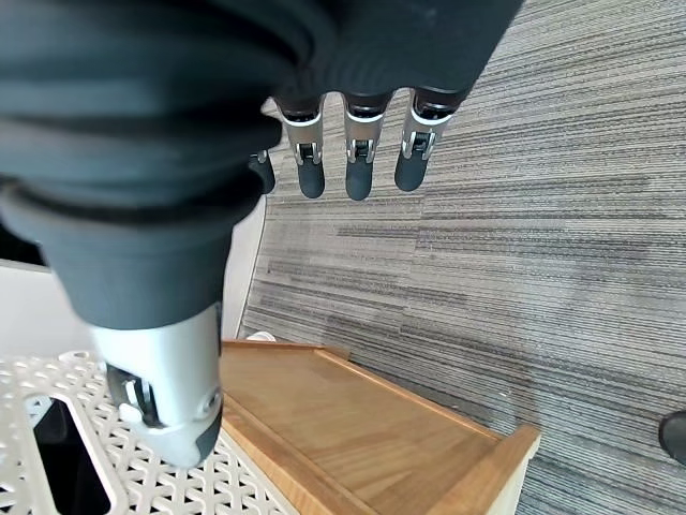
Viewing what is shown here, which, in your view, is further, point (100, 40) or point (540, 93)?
point (540, 93)

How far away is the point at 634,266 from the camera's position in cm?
42.6

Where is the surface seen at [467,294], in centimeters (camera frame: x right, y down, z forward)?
(22.1, 3.3, 53.2)

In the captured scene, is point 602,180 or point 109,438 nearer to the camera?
point 109,438

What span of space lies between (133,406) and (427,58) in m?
0.100

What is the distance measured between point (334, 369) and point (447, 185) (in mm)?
368

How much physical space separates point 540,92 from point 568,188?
0.548 feet

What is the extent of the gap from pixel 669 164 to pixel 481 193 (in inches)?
8.79

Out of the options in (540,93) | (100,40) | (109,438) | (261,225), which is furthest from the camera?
(261,225)

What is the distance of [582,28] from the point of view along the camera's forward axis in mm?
509

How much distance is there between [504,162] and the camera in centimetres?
53.9

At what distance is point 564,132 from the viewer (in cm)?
49.8

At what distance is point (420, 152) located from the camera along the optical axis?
15.9cm

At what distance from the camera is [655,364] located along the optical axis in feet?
1.303

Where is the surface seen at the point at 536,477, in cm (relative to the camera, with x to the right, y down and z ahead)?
(27.3, 26.7, 44.0)

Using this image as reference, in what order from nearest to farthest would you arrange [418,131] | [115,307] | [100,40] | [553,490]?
[100,40] → [115,307] → [418,131] → [553,490]

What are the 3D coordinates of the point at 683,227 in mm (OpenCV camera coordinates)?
(433, -55, 405)

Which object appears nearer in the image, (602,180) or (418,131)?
(418,131)

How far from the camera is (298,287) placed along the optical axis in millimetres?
761

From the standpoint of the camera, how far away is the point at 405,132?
154 mm

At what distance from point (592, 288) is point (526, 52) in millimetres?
396

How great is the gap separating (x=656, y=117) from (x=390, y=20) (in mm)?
586

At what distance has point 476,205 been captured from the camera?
551 mm
